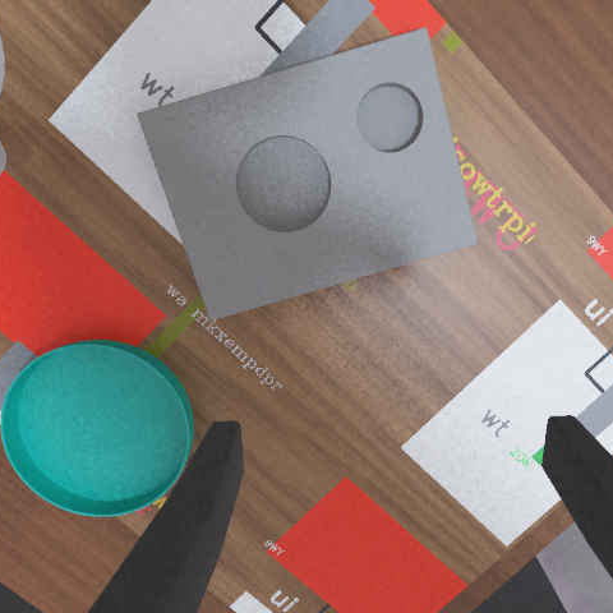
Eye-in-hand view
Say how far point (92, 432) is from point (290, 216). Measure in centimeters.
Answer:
12.8
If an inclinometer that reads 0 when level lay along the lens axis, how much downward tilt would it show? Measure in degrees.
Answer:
78
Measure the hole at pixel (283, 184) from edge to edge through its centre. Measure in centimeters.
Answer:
3.7
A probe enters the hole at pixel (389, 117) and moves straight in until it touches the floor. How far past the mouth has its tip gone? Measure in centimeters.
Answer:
0.7
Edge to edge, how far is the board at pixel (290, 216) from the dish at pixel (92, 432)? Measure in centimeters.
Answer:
3.0
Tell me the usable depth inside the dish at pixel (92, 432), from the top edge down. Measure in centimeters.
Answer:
0.9
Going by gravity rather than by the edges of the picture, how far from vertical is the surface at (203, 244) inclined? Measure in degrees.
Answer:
90
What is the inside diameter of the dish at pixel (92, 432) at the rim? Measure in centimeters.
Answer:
7.5
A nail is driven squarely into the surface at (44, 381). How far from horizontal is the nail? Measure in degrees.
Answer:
90
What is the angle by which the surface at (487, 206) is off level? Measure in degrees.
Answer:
0
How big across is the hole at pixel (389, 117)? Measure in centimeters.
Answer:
2.5
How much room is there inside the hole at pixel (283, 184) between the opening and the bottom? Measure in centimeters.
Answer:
0.7
